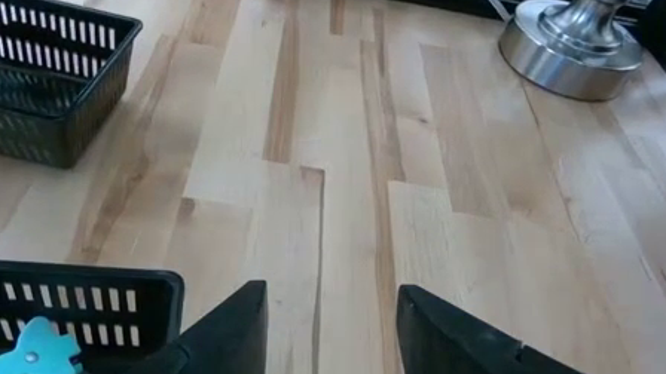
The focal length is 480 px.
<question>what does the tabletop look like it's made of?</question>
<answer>light wood planks</answer>
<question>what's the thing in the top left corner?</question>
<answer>It's a black plastic basket with slotted sides.</answer>
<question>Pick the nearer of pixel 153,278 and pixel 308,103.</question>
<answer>Pixel 153,278.</answer>
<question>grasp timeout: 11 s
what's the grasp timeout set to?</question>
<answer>11 s</answer>
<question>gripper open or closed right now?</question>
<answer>open</answer>
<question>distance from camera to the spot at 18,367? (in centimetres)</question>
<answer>17.1 cm.</answer>
